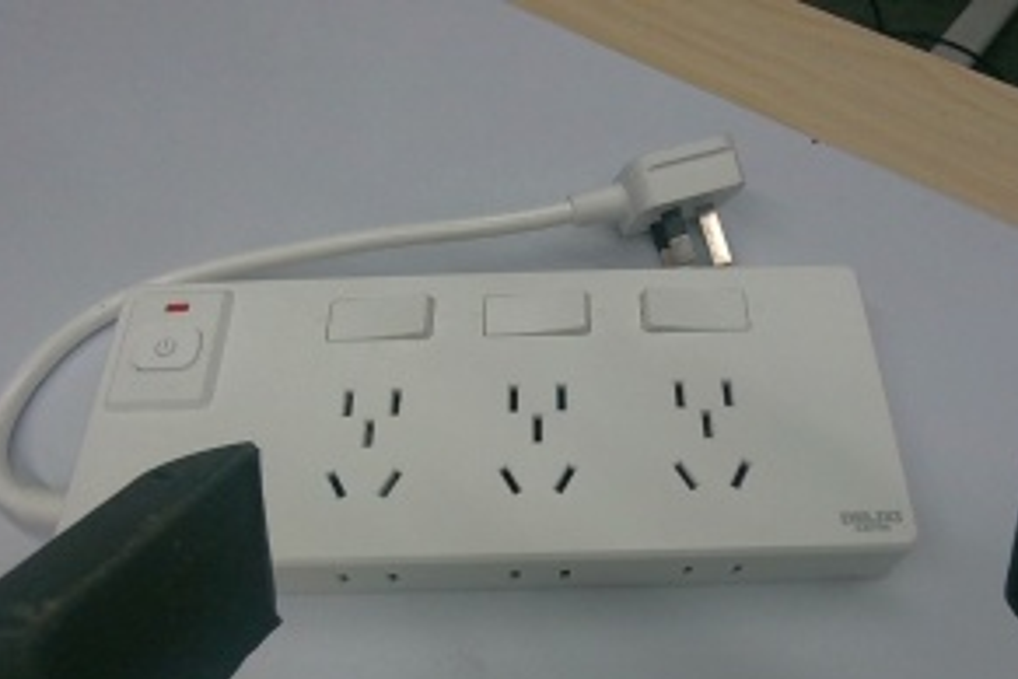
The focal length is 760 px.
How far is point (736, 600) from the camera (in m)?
0.200
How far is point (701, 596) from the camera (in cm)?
20.1
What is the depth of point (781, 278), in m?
0.218
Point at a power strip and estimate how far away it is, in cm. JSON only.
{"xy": [596, 428], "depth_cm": 19.8}
